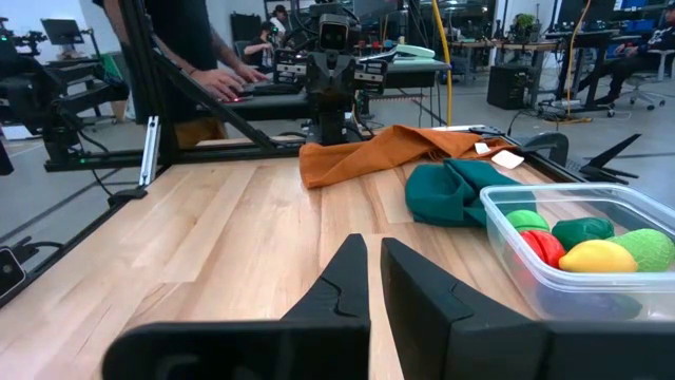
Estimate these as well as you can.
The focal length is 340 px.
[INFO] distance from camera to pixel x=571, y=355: 1.5 in
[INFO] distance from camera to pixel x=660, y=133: 137.4 in
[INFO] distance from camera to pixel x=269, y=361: 1.4 in
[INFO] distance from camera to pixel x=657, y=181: 100.2 in
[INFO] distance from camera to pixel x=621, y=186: 15.0 in
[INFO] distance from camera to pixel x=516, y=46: 173.2 in
